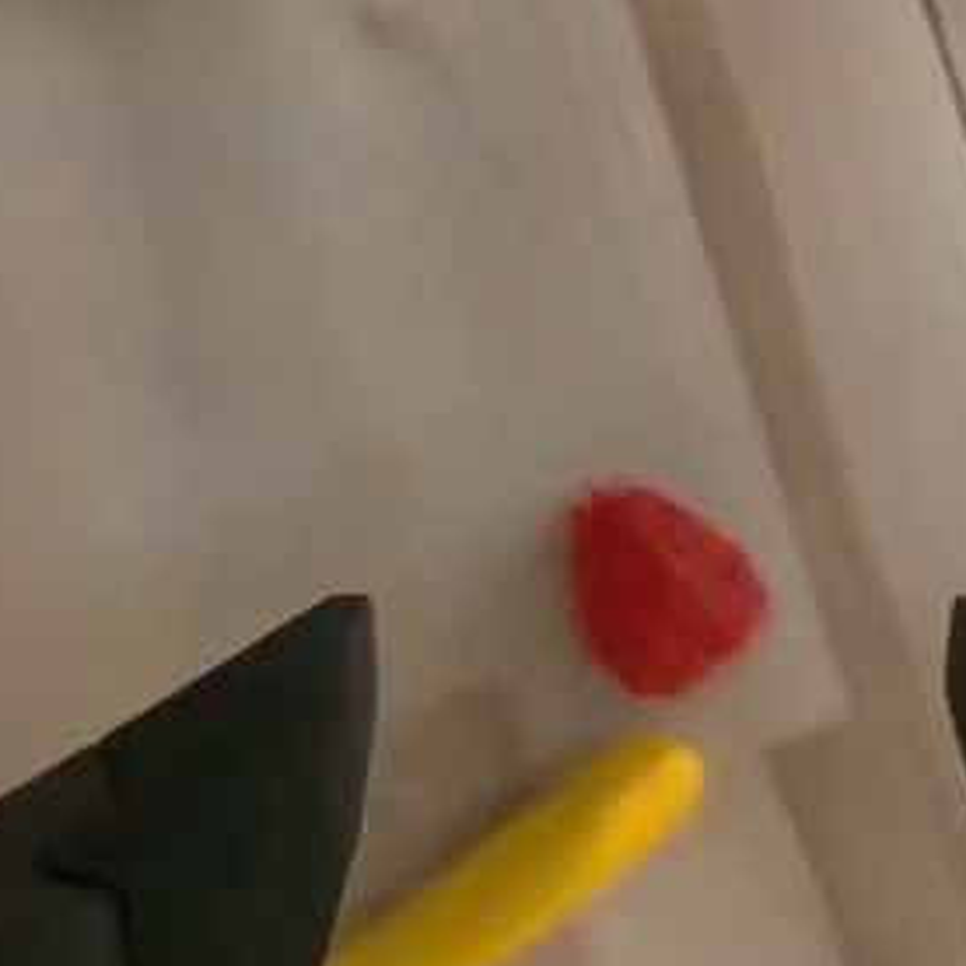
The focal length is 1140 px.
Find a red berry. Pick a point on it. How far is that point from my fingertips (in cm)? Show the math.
Where the fingertips would meet: at (697, 645), depth ≈ 10.9 cm
Red berry: at (663, 593), depth ≈ 13.8 cm
Forward = object depth - fingertip depth = 13.8 - 10.9 = 2.9 cm
Right of the fingertips ≈ -0.1 cm
Down from the fingertips ≈ -0.1 cm
Total distance = √(forward² + right² + down²) = √(2.9² + (-0.1)² + (-0.1)²) = 2.9 cm
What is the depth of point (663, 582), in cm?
13.8
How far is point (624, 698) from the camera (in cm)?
14.9
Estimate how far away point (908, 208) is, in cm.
16.2
